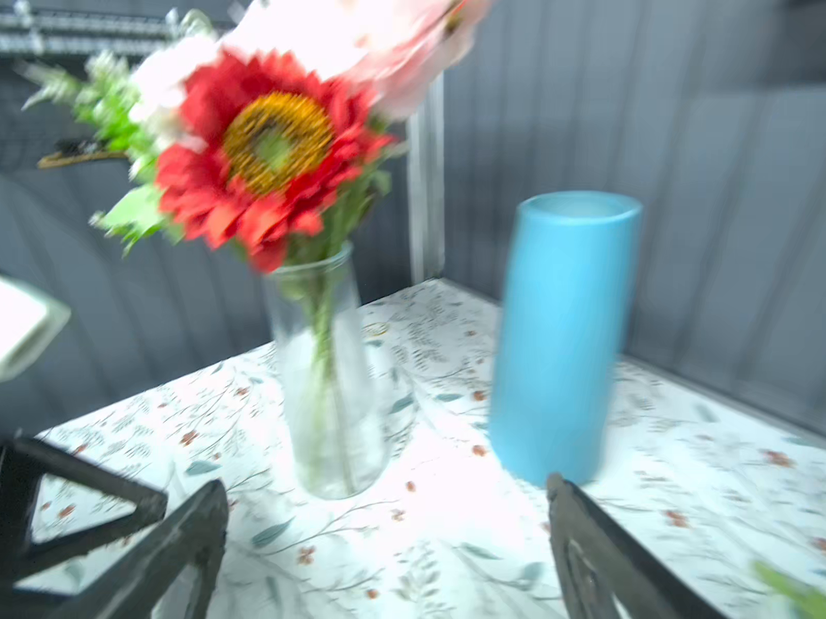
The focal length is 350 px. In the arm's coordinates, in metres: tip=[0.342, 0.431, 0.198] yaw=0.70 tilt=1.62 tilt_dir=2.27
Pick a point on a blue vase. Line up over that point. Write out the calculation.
Blue vase: at (557, 344)
Where the gripper would land: below the picture
Offset right in the picture ≈ 0.114 m
Offset up in the picture ≈ 0.139 m
Picture right, in the arm's axes = (cos(yaw), sin(yaw)) = (cos(0.70), sin(0.70)) = (0.765, 0.644)
Picture up, in the arm's axes = (-sin(yaw), cos(yaw)) = (-0.644, 0.765)
Move = offset right * picture right + offset up * picture up = 0.114 * (0.765, 0.644) + 0.139 * (-0.644, 0.765) = (-0.002, 0.180) m
New position = tip + move = (0.342, 0.431) + (-0.002, 0.180) = (0.340, 0.611) m
Distance to move = sqrt((-0.002)^2 + 0.180^2) = 0.180 m
Lined up before the move (within 0.02 m)? 0.180 >= 0.02, so no
